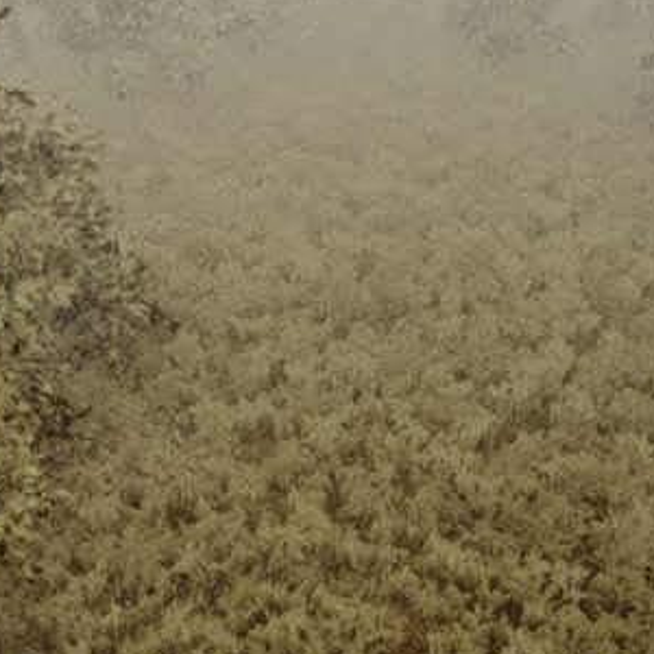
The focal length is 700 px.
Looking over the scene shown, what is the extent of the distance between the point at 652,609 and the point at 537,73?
53.4 ft

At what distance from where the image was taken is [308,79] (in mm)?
17493

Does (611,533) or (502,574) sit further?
(611,533)

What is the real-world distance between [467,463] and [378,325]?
2.97 m

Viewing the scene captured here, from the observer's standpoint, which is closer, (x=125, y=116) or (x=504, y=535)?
(x=504, y=535)

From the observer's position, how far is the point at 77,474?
26.4ft

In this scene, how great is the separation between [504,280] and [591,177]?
14.3 feet

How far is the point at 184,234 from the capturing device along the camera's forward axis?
1115cm

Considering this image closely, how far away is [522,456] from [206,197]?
7326 millimetres

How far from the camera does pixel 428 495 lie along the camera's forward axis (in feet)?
23.7

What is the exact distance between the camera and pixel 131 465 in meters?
7.85

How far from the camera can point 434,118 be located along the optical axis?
15.5 meters

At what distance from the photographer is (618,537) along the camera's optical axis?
6.95 m

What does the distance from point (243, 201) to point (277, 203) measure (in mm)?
890

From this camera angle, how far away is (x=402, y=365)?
9165 mm

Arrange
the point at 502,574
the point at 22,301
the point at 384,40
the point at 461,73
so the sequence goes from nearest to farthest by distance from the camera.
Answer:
the point at 22,301, the point at 502,574, the point at 461,73, the point at 384,40

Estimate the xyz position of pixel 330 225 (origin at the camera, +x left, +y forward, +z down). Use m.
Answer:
(-0.10, 12.19, -1.72)

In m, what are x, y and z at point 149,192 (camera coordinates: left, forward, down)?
(3.19, 13.29, -2.41)

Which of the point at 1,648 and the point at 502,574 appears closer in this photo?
the point at 1,648

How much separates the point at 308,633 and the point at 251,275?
566 centimetres

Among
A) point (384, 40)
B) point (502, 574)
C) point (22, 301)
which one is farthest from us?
point (384, 40)

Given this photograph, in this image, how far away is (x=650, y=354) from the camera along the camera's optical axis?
942 cm

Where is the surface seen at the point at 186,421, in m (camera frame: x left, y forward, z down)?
(1.55, 7.94, 1.08)
